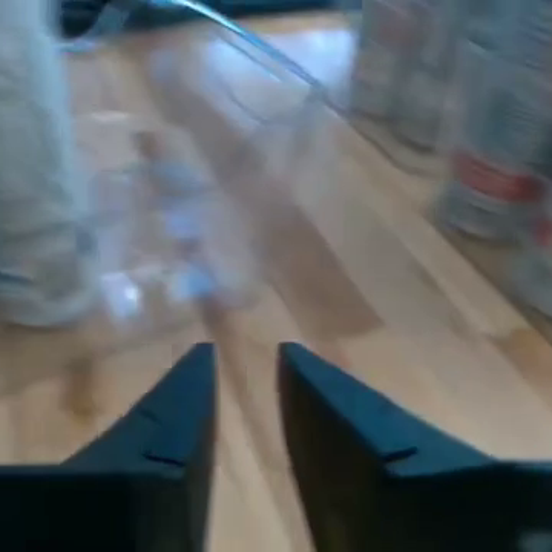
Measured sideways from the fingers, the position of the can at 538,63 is 14.7 centimeters to the right.
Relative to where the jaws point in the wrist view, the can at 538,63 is 6.9 centimeters up.
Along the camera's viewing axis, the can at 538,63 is 23.1 centimeters out.
